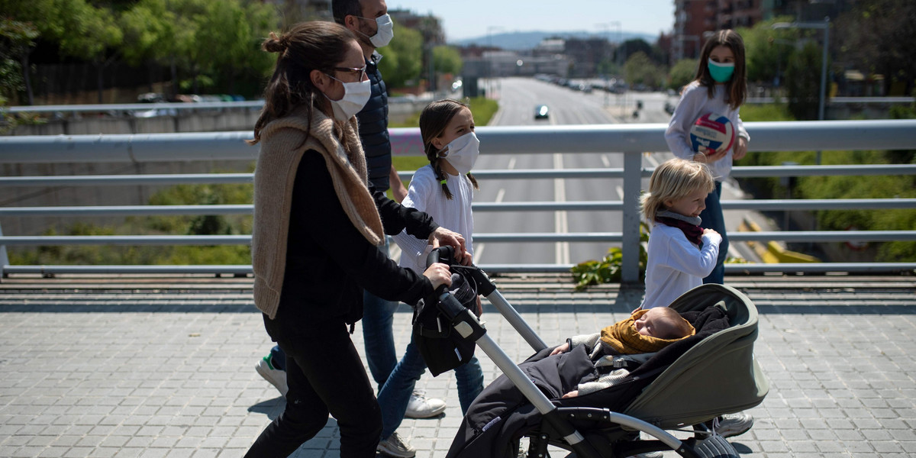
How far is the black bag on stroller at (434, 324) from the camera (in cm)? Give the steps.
Opposite edges: (455, 272), (451, 370)
Real size: about 34.6 cm
Apparent size = sqrt((455 - 451)^2 + (370 - 272)^2) = 98 px
Focal length: about 700 px
Depth = focal length * real size / apparent size = 700 * 34.6 / 98 = 247.1 cm
